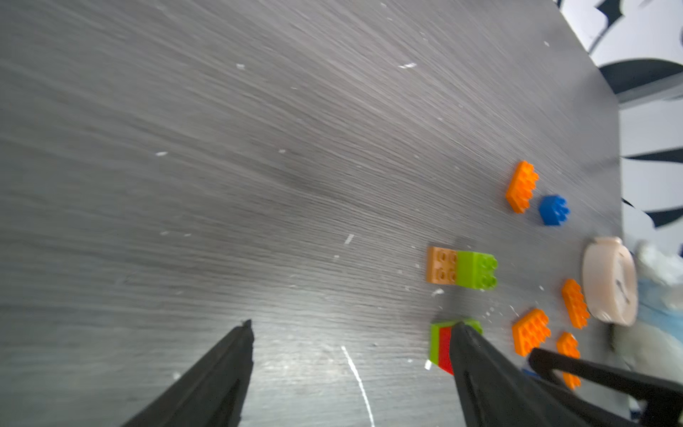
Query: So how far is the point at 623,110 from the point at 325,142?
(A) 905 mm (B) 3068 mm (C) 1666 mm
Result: (A) 905 mm
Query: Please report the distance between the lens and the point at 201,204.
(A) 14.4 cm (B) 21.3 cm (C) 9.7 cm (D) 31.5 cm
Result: (A) 14.4 cm
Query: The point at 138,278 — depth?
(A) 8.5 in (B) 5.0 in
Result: (B) 5.0 in
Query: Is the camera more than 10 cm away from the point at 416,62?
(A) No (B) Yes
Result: (B) Yes
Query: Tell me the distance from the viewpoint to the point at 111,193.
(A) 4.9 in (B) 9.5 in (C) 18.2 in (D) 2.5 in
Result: (A) 4.9 in
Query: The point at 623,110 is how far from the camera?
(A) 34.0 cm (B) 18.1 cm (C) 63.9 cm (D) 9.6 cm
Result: (C) 63.9 cm
